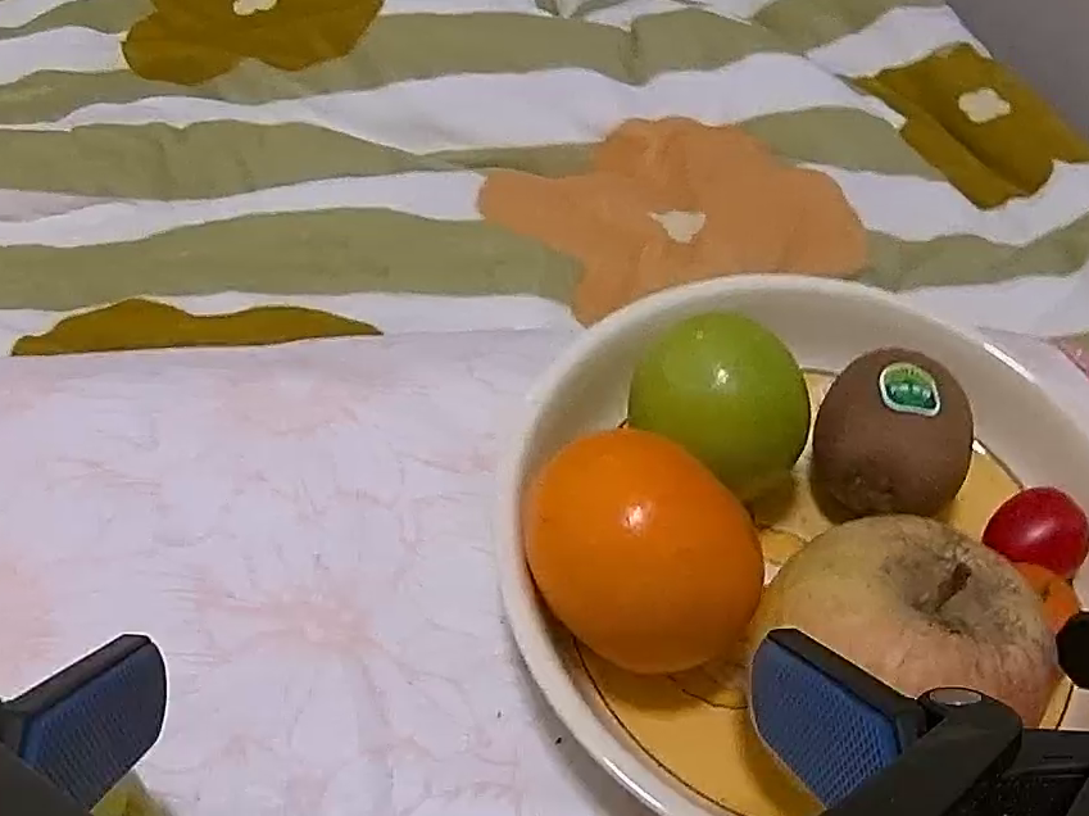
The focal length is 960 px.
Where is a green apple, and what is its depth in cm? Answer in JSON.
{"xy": [716, 403], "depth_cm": 24.8}
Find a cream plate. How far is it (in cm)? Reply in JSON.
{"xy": [1056, 430], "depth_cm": 26.7}
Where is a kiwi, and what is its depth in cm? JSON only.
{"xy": [890, 435], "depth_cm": 24.9}
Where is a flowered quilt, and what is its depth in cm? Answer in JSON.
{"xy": [217, 152], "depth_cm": 71.3}
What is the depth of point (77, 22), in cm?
85.4
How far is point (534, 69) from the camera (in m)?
0.742
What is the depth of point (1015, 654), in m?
0.172
